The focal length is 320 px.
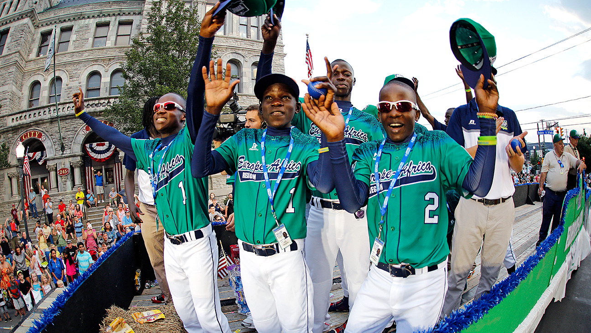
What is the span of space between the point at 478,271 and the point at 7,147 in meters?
27.9

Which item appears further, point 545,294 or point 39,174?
point 39,174

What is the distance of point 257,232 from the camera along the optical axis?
7.00ft

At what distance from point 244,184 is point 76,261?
922cm

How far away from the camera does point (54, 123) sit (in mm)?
20793

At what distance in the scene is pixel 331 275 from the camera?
2.76 m

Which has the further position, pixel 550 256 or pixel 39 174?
pixel 39 174

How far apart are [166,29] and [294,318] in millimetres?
16670

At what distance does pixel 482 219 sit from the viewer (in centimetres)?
315

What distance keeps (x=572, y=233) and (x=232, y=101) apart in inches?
250

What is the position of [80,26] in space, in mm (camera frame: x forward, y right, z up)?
(22320, -15163, 9822)

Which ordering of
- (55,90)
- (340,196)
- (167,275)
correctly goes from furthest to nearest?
(55,90)
(167,275)
(340,196)

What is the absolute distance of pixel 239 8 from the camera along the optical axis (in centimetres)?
203

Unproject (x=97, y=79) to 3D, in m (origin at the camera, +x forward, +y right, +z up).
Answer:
(21.31, -13.28, 5.81)

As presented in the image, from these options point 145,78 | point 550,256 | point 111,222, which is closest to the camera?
point 550,256

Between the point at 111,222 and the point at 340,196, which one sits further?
the point at 111,222

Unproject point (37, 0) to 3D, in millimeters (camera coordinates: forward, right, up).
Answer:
(23927, -19497, 12495)

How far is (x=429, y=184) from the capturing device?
6.23 ft

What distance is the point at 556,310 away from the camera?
159 inches

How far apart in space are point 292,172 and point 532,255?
2299mm

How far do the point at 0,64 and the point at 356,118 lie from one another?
29593 millimetres

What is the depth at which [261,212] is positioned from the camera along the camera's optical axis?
2.17 meters

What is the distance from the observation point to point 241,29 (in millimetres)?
22228
